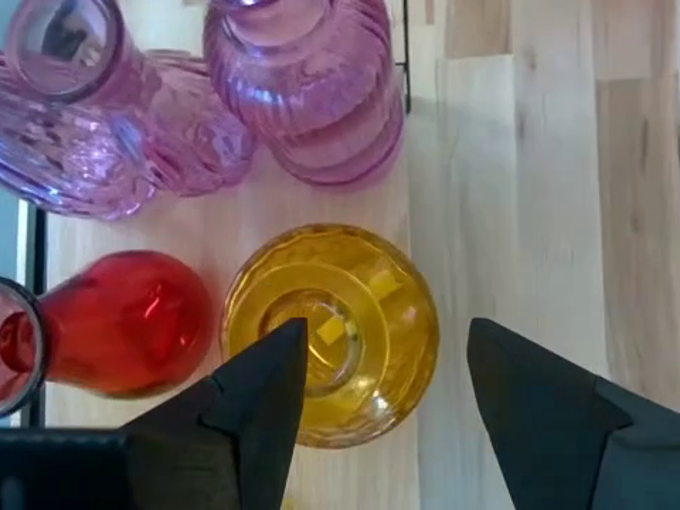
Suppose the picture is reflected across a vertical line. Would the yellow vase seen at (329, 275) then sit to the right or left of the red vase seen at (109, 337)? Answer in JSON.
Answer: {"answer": "left"}
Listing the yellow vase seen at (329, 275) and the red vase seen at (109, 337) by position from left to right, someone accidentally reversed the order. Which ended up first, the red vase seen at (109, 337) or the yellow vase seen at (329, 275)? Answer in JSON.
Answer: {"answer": "the yellow vase"}
